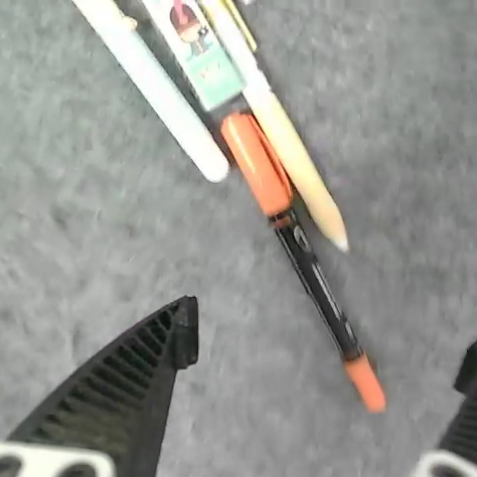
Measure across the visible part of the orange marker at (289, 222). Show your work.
True size ≈ 14.6 cm
Edges: (233, 113), (384, 407)
Size in pixels = sqrt((384 - 233)^2 + (407 - 113)^2) = 331 px
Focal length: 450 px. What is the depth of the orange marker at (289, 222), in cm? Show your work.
Distance = focal length * true size / size in pixels = 450 * 14.6 / 331 = 19.8 cm
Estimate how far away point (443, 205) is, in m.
0.20
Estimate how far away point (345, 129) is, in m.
0.19
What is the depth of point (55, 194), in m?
0.18
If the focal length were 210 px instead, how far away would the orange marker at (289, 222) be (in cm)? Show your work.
Distance = focal length * true size / size in pixels = 210 * 14.6 / 331 = 9.3 cm
